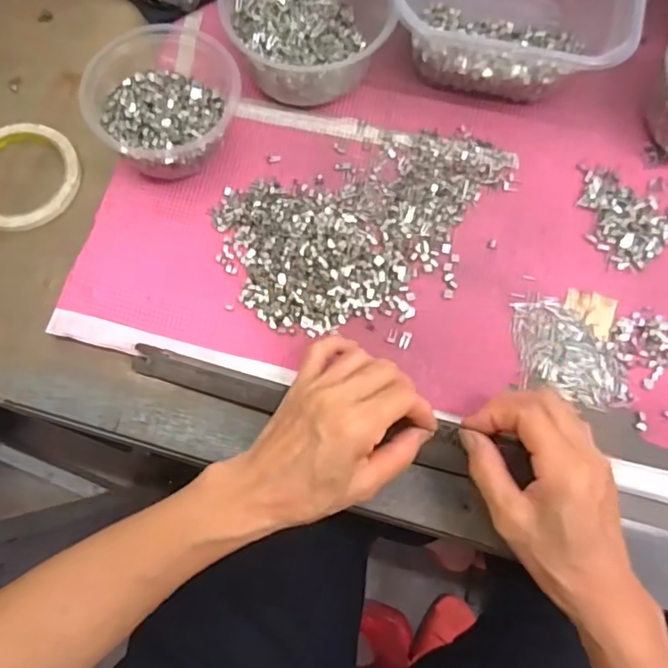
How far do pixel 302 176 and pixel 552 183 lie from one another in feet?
0.649

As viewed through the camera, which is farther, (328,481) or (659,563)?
(659,563)

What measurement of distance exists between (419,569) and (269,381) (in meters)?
0.815

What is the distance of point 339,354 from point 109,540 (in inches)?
7.24

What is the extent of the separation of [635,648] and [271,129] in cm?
42.3

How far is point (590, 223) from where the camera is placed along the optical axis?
1.503 feet

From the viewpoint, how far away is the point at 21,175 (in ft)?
1.479

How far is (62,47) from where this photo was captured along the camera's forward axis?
48.7 centimetres

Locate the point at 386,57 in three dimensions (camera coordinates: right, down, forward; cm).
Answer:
(4.2, -23.1, 47.9)

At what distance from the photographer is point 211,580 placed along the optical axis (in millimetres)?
496

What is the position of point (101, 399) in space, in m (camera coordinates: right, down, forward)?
(-0.175, 0.049, 0.400)

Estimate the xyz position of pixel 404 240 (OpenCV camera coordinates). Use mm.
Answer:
(53, -72, 442)

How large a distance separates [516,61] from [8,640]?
535mm

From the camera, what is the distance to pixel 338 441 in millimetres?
312

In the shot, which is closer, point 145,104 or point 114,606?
point 114,606

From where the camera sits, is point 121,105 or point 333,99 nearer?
point 121,105

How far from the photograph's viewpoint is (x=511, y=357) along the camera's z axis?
0.421 meters

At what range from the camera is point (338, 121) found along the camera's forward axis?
1.554 ft

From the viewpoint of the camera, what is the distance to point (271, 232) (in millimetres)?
424

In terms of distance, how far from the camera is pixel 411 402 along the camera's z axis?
34.3cm

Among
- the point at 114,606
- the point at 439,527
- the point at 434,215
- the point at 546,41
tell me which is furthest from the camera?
the point at 546,41

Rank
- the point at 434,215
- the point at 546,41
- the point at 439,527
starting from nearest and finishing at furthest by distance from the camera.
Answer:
the point at 439,527 → the point at 434,215 → the point at 546,41

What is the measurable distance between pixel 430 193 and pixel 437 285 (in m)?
0.075
